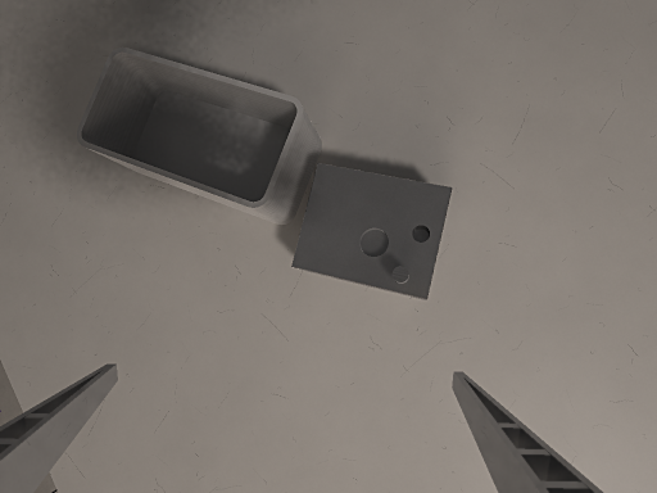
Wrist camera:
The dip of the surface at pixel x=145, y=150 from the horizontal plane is 0°.
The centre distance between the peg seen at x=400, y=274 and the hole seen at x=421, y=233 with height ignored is 3 centimeters.
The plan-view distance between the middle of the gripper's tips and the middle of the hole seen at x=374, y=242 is 6 centimeters.
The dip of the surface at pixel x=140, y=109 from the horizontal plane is 90°.
